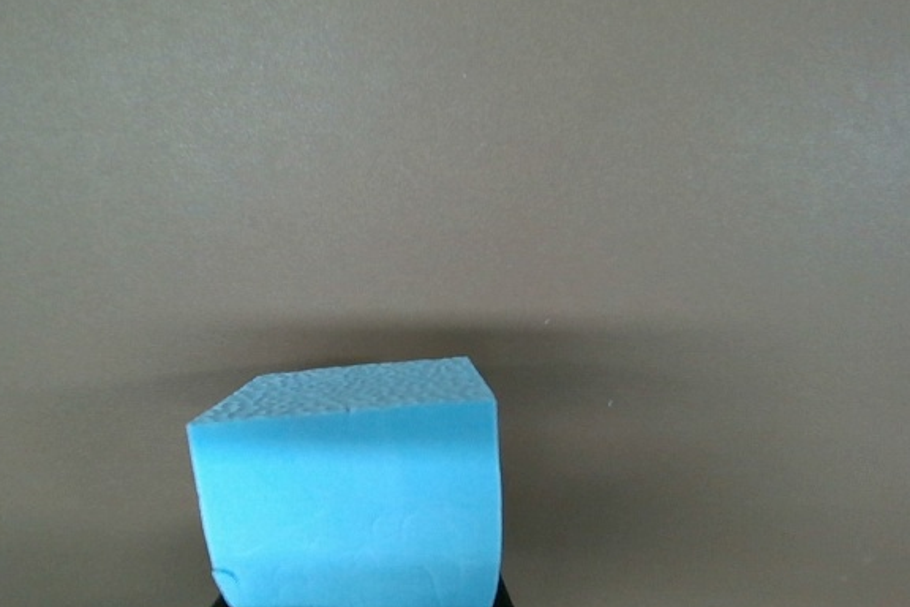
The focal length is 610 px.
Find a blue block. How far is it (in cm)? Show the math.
Pixel: (346, 481)
Edge pixels: (207, 545), (500, 519)
Size in pixels = √((500 - 207)² + (545 - 519)²) = 294 px
Real size ≈ 6.0 cm
Distance = focal length · real size / size in pixels = 610 · 6.0 / 294 = 12.4 cm
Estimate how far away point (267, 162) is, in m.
0.18
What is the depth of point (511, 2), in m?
0.17
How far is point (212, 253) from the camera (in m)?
0.18
